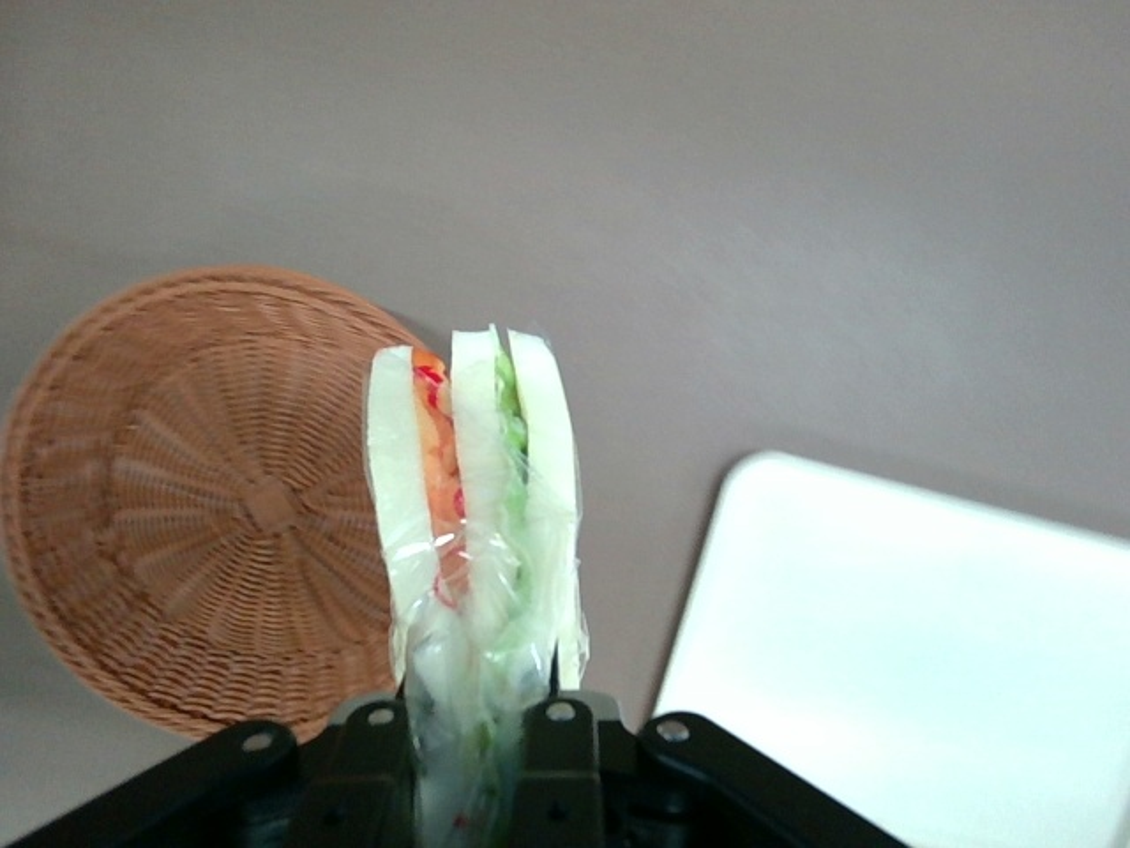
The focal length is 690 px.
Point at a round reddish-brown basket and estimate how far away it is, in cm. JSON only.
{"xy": [189, 525], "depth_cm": 44.5}
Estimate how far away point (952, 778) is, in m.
0.503
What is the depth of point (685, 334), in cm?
45.3
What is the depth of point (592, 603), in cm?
47.8
